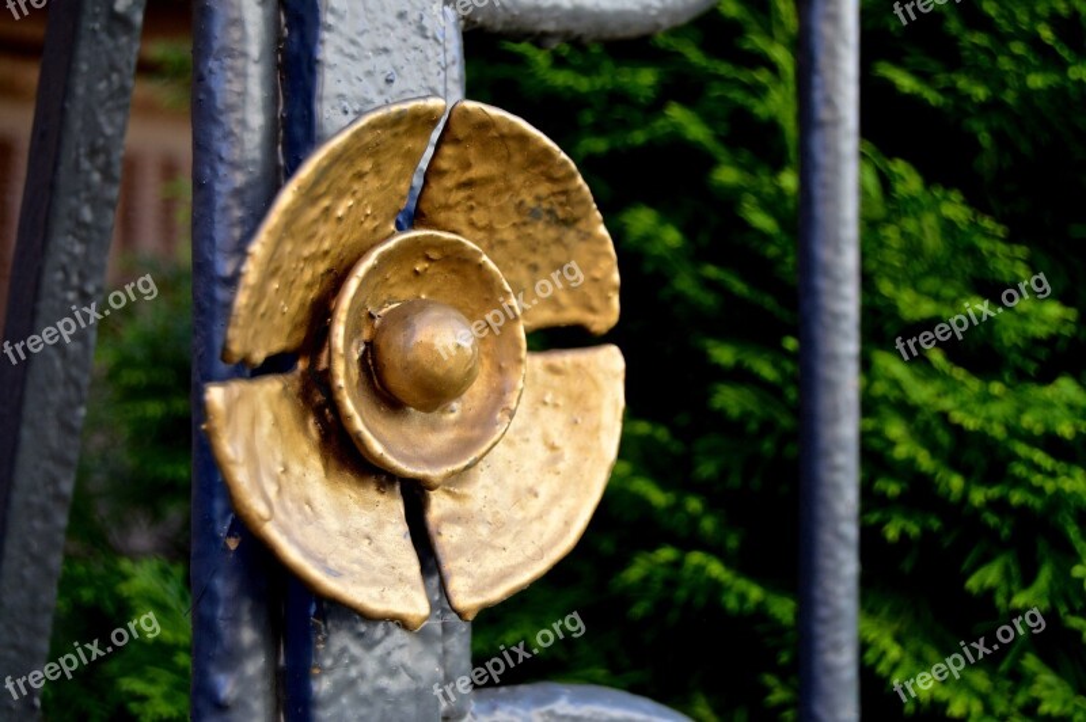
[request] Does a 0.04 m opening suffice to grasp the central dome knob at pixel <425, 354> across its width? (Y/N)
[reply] Y.
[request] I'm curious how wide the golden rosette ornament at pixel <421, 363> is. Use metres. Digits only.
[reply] 0.118
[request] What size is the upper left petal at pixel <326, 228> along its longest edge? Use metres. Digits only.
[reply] 0.071
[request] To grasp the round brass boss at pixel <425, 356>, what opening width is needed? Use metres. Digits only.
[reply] 0.058
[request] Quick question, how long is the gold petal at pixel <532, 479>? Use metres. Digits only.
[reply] 0.073
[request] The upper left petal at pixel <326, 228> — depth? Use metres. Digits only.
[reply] 0.368
